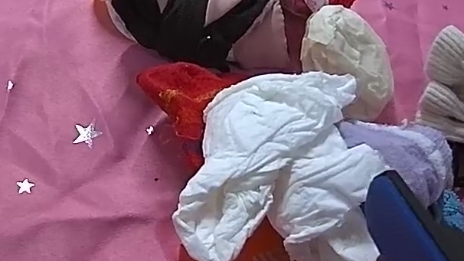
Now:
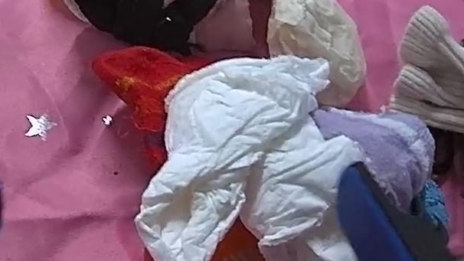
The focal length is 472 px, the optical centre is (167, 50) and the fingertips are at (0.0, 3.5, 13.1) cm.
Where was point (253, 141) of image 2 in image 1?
[281, 147]
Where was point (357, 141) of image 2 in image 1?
[378, 150]
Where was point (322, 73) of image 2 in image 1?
[349, 88]
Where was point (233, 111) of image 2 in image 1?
[265, 120]
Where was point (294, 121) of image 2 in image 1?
[320, 130]
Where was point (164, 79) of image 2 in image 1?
[203, 93]
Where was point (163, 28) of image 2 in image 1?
[204, 46]
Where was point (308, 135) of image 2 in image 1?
[333, 144]
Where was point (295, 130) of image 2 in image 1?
[321, 139]
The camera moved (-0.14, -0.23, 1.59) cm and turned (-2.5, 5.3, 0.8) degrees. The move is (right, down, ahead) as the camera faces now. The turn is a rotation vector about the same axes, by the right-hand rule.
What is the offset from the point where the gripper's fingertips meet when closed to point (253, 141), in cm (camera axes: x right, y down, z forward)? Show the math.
Match in image 1: (281, 147)
Lens distortion: too large to triangulate
Estimated depth ≈ 13.7 cm
Right of the camera = (x − centre x) × depth ÷ focal length = (253 − 167) × 13.7 ÷ 472 = 2.5 cm
Down from the camera = (y − centre y) × depth ÷ focal length = (141 − 50) × 13.7 ÷ 472 = 2.6 cm
From the fingertips = (right, down, depth) − fingertips = (2.5, 2.6, 13.7) − (0.0, 3.5, 13.1) = (2.5, -0.9, 0.6) cm
If I closed now, would that point be between the fingertips? maybe
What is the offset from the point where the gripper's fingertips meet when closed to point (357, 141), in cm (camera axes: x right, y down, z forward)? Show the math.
Match in image 1: (378, 150)
Lens distortion: too large to triangulate
Estimated depth ≈ 13.7 cm
Right of the camera ≈ 6.0 cm
Down from the camera ≈ 2.9 cm
From the fingertips = (right, down, depth) − fingertips = (6.0, 2.9, 13.7) − (0.0, 3.5, 13.1) = (6.0, -0.6, 0.6) cm
If I closed now, would that point be between the fingertips? no
